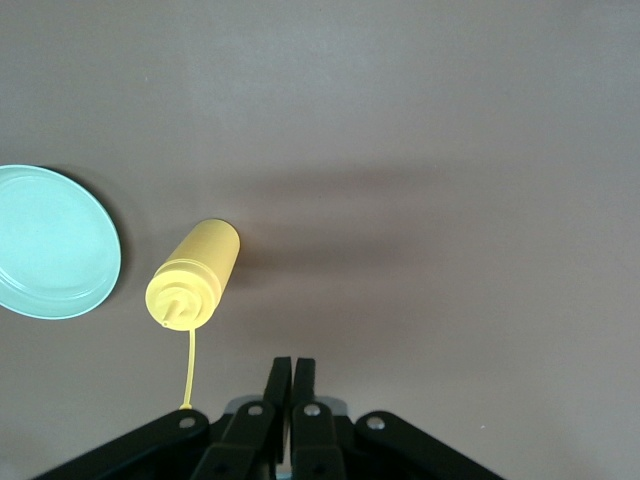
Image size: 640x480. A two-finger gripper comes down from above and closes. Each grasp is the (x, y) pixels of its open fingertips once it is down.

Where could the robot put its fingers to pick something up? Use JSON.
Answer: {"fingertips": [[155, 260], [199, 340]]}

